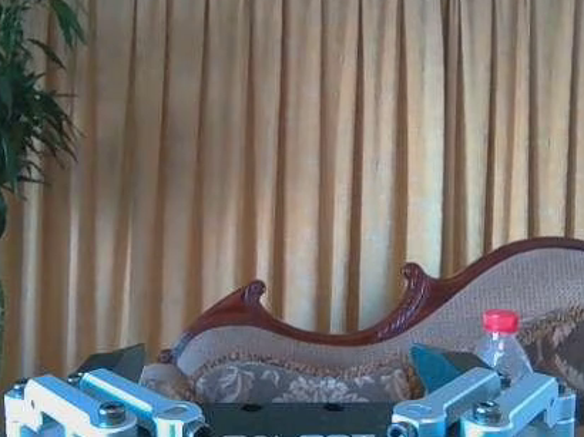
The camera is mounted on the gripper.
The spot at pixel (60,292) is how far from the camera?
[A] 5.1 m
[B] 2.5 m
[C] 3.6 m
B
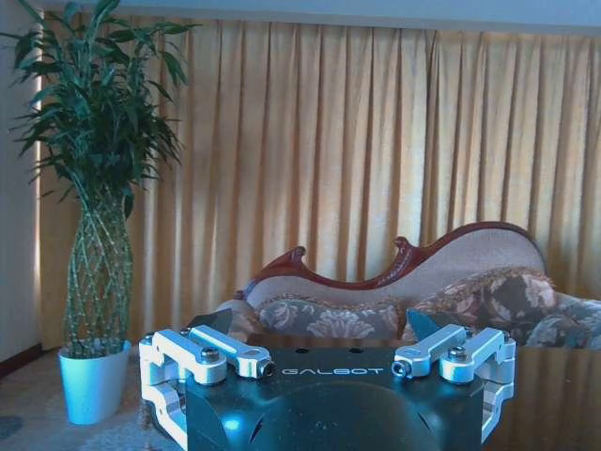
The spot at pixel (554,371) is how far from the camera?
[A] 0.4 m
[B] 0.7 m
B
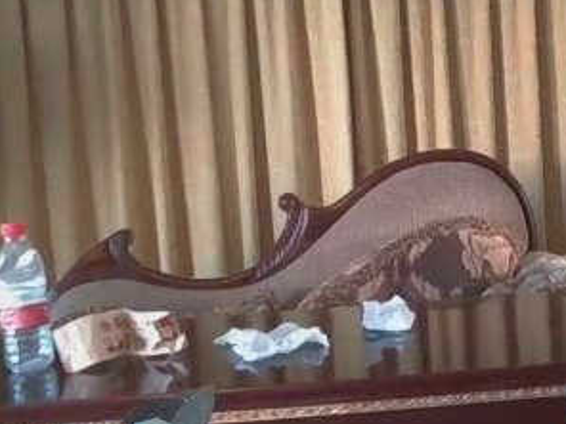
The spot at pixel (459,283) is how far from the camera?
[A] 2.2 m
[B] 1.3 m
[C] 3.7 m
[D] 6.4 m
A
